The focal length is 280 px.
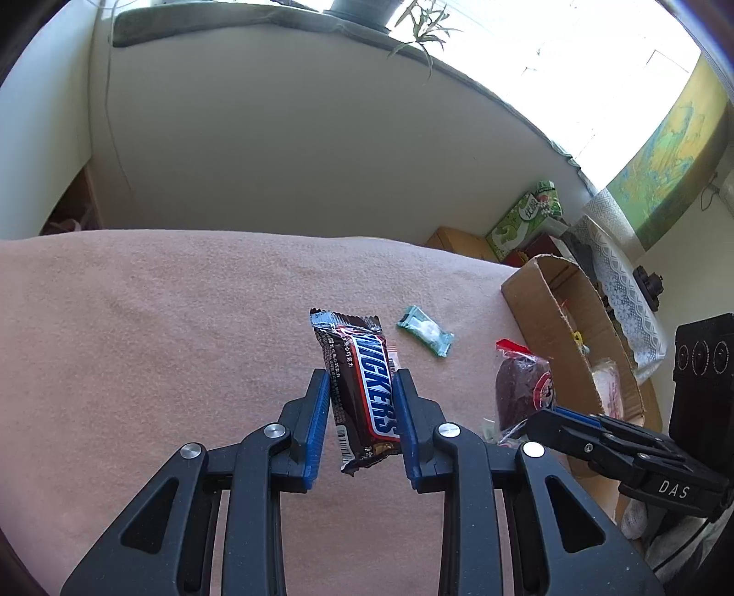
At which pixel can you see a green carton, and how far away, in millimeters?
(528, 220), 763 millimeters

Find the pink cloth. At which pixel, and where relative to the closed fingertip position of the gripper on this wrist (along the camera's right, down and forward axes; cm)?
[161, 344], offset (-12.3, -1.1, 1.0)

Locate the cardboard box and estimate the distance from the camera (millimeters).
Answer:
(569,339), 219 millimeters

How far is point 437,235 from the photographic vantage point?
854 millimetres

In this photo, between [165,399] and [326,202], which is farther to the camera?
[326,202]

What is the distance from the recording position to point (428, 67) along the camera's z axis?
397 mm

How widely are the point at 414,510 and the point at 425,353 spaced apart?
120 mm

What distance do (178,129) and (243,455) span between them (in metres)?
0.591

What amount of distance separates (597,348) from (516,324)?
17.9 centimetres

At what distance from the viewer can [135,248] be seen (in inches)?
6.41

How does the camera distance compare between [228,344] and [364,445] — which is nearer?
[364,445]

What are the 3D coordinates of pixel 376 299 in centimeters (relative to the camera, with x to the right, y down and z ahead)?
(1.2, -0.5, 22.8)

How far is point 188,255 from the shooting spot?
180 millimetres

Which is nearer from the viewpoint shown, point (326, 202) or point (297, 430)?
point (297, 430)

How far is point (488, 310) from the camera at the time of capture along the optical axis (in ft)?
0.916

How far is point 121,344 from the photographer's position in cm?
12.8

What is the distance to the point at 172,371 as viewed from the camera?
0.137 meters

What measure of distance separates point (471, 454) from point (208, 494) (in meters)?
0.078

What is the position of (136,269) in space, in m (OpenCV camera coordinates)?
(-0.162, -0.026, 0.155)

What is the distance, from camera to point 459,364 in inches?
8.80
